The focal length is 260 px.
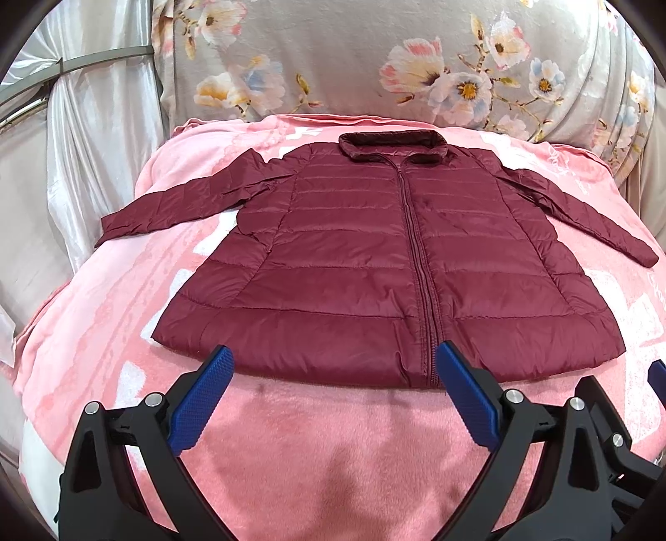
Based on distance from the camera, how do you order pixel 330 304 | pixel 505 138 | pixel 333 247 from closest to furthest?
pixel 330 304
pixel 333 247
pixel 505 138

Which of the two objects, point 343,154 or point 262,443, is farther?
point 343,154

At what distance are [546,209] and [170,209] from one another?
725mm

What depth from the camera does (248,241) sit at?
0.31 meters

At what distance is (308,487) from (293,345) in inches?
4.40

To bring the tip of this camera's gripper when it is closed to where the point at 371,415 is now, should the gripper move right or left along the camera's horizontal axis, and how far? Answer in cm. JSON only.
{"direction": "right", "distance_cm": 3.0}

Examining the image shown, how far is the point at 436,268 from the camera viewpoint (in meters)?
0.25

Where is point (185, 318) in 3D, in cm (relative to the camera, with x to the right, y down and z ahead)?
(-14.1, 4.7, 21.5)

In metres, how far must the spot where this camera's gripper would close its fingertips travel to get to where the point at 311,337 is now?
0.07

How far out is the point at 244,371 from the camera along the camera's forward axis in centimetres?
18.8

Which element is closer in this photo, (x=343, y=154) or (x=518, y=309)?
(x=518, y=309)

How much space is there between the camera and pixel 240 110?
648 millimetres

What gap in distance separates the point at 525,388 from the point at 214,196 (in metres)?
0.54

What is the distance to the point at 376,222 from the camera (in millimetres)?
317

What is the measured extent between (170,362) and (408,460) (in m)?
0.23

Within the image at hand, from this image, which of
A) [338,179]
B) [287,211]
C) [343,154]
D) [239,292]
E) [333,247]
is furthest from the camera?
[343,154]

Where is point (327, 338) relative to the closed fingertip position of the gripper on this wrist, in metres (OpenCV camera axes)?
(-0.004, 0.018, 0.059)

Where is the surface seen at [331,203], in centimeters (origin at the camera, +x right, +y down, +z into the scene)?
(-0.2, -9.7, 36.3)

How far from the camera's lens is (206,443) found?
152mm

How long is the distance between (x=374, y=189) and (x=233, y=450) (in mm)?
390

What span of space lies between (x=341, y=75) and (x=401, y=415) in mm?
740

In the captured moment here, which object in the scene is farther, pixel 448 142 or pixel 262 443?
pixel 448 142

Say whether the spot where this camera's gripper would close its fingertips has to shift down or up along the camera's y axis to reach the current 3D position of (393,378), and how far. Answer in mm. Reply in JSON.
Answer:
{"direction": "down", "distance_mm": 41}

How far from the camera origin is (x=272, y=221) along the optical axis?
0.34m

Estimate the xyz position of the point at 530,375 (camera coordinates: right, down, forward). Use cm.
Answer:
(15.7, 8.4, 14.5)

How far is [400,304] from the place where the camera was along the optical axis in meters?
0.21

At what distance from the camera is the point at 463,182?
401 millimetres
